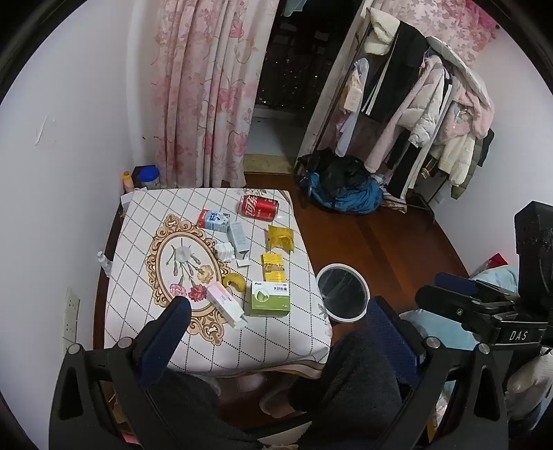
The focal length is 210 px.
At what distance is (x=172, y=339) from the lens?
79 mm

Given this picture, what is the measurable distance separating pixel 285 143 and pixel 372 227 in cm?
122.4

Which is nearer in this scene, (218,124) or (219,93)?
(219,93)

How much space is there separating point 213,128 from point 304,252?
891mm

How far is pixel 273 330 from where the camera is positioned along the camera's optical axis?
457 millimetres

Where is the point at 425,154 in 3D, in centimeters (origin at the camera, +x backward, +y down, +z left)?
(-109.1, -54.1, -99.8)

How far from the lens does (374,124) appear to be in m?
1.317

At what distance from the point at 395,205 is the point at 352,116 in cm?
99.2

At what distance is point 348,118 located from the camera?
1084 mm

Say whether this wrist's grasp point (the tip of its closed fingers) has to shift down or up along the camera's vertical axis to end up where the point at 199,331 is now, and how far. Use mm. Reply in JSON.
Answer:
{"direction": "down", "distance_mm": 180}

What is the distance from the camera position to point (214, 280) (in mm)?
502

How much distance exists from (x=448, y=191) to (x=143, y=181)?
8.353ft

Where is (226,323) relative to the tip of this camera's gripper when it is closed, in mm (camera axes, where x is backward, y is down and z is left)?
(-311, 167, 115)

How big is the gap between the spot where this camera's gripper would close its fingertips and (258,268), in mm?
433

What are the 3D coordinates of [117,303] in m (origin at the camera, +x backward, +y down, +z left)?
(-0.383, 0.166, 0.389)

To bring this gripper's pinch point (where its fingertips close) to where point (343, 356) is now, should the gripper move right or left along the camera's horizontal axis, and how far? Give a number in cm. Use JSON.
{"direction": "right", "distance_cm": 16.7}

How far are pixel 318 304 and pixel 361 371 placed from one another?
212 mm

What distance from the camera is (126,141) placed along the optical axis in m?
0.963

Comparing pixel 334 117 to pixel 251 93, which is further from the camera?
pixel 334 117

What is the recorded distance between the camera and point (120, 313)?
37.2 cm

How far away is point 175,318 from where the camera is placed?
86 millimetres

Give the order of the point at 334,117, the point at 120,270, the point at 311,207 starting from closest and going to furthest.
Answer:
the point at 120,270 < the point at 334,117 < the point at 311,207

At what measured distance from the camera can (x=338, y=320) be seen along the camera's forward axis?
0.684 metres

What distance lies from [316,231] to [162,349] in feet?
4.218

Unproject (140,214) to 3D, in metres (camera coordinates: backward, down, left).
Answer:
(-0.562, -0.063, 0.432)

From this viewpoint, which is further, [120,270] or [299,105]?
[299,105]

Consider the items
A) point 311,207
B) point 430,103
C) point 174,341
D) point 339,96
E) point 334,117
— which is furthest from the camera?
point 311,207
